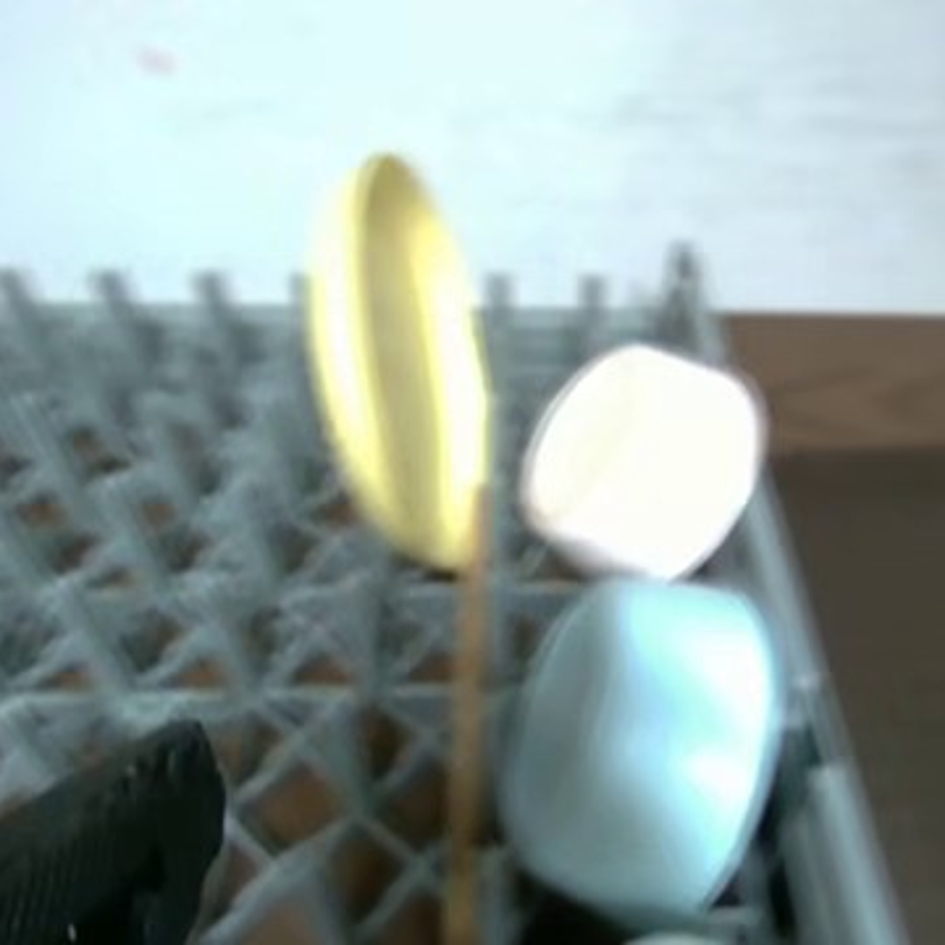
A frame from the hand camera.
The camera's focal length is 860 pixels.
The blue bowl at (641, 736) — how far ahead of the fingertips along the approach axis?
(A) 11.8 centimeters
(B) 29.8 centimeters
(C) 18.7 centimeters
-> A
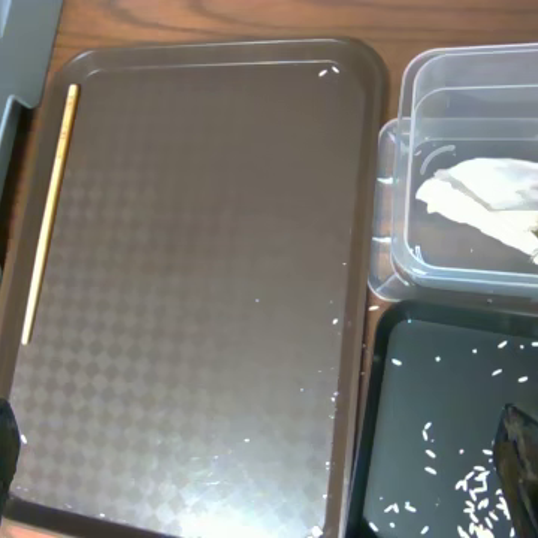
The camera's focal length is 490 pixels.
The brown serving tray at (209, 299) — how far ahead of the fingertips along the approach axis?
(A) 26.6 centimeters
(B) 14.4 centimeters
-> A
